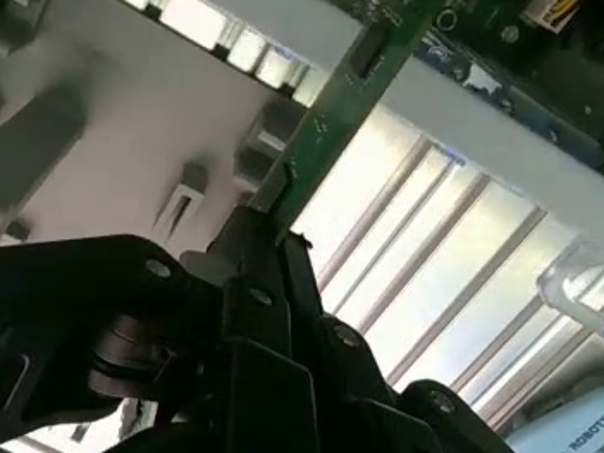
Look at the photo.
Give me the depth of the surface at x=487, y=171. The camera is 20.9 centimeters from the surface at x=487, y=171.
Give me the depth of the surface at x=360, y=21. The camera is 18.9 centimeters from the surface at x=360, y=21.
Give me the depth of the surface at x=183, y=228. The camera is 38.9 centimeters from the surface at x=183, y=228.
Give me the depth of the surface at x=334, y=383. The camera is 11.6 centimeters from the surface at x=334, y=383.
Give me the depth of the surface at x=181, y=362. The camera is 11.4 centimeters from the surface at x=181, y=362.
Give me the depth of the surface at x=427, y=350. The camera is 44.3 centimeters from the surface at x=427, y=350.
